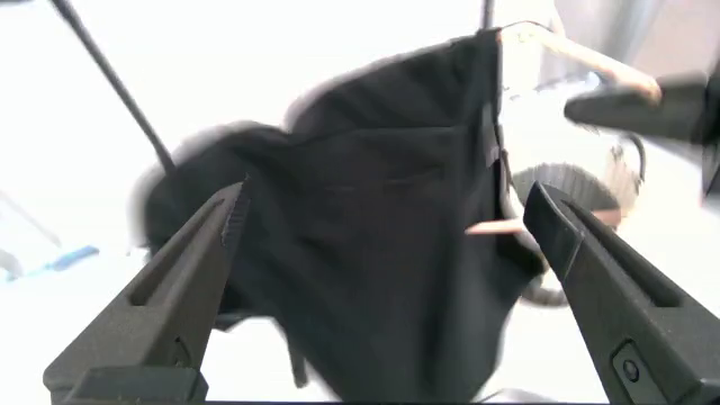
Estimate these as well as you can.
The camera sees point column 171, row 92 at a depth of 136 centimetres.
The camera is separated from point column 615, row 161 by 98 centimetres.
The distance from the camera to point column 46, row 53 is 113 centimetres.
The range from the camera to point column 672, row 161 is 149 centimetres.
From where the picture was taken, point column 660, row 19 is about 144 centimetres away.
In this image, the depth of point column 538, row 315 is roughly 117 centimetres.
